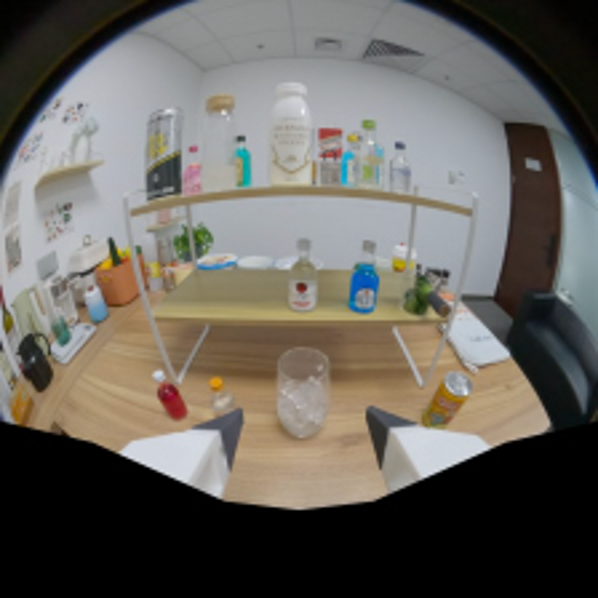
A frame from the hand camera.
Would you say the blue bottle near (364,278) or the table near (121,380) is farther from the camera? Reply in plain English.
Between the blue bottle near (364,278) and the table near (121,380), the one lying at greater depth is the table.
Give me the depth of point (305,289). I need it in millimetres. A rough figure will do. Reply in plain English.
The camera sees point (305,289) at a depth of 309 millimeters.
Please give distance of the shelf near (241,297) from the blue bottle near (364,278). I need it in millimetres. A rough figure will do. Reply in plain English.
The vector from the shelf near (241,297) to the blue bottle near (364,278) has a length of 195 millimeters.
Between the shelf near (241,297) and point (161,222), which is at greater depth? Reply in plain English.
Comparing the shelf near (241,297) with point (161,222), the object at greater depth is point (161,222).
Distance, the table near (121,380) to point (305,289), in millimetres? A rough figure will do. Reply in plain English.
The table near (121,380) and point (305,289) sit about 443 millimeters from each other.
If you stretched a string from point (420,340) straight to point (249,439), how long would it be, in millimetres? A rough figure will do. Reply in plain English.
Point (420,340) and point (249,439) are 445 millimeters apart.
which of point (249,439) and point (420,340) does the camera see from farther away
Reply in plain English.
In this photo, of point (249,439) and point (420,340), the more distant one is point (420,340).
Are the camera and point (220,377) separated by more than 300 millimeters? Yes or no?
yes
